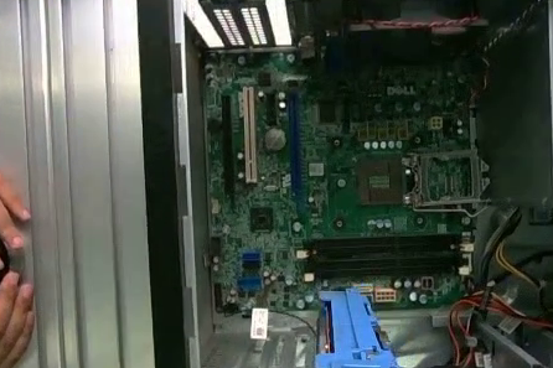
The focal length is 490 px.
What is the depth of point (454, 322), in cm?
46.1
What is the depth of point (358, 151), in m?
0.456
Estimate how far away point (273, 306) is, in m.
0.458
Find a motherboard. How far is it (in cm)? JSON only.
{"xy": [347, 175], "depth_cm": 45.7}
